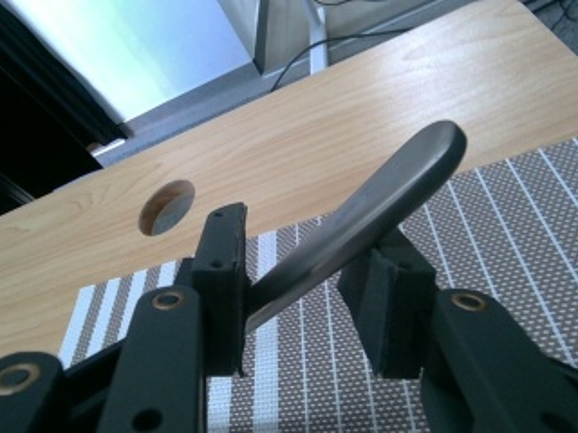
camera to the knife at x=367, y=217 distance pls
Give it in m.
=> Maybe 0.081m.
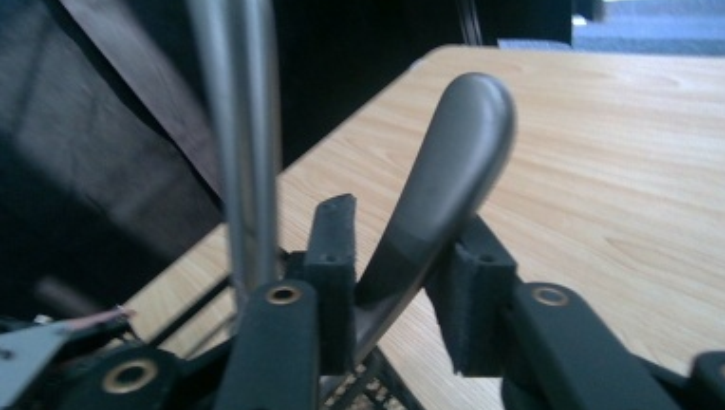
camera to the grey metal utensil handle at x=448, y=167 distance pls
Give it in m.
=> Maybe 0.081m.
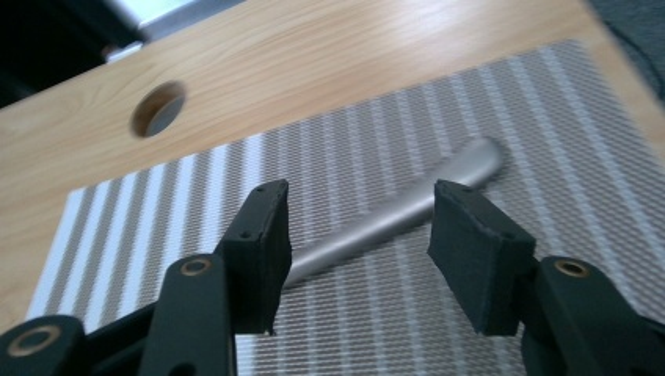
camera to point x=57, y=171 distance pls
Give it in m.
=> Maybe 0.253m.
